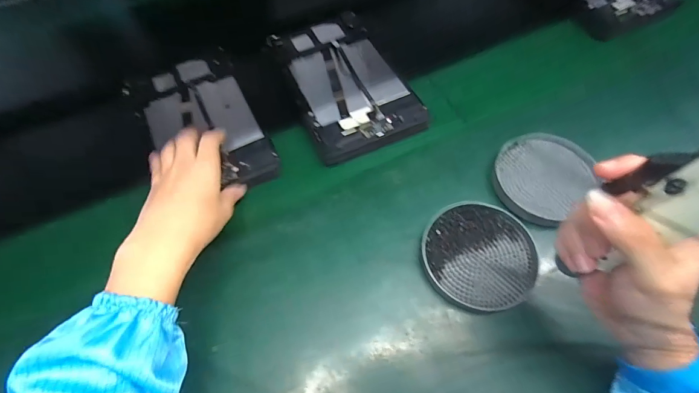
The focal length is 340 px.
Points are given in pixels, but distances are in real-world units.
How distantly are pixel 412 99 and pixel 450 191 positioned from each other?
13.6 centimetres

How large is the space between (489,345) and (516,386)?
0.132 feet

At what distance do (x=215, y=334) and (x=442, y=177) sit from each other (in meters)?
0.31

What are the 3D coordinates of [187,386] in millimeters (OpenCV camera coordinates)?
(-153, 179, 312)

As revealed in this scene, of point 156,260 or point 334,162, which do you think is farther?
point 334,162

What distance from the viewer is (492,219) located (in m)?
0.39

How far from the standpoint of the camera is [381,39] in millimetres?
951

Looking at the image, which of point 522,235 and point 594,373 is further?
point 522,235

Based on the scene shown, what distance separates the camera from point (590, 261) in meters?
0.25

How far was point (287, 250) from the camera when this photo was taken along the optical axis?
393mm

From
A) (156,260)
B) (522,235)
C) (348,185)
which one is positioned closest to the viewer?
(156,260)

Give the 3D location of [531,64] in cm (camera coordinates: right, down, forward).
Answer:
(27.6, -20.1, 53.6)

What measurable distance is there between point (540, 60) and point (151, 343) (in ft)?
2.00

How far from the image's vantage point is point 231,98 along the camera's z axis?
472mm

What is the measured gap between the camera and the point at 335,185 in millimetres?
420

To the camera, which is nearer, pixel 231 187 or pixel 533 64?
pixel 231 187

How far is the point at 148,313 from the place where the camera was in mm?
242

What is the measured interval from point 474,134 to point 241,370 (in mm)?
395

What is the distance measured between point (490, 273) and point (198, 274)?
0.30 m

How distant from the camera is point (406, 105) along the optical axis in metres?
0.46

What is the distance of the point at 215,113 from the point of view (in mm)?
461

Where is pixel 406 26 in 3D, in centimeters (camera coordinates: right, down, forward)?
(14.5, -44.4, 89.9)

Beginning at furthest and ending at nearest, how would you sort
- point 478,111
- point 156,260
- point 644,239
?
point 478,111, point 156,260, point 644,239
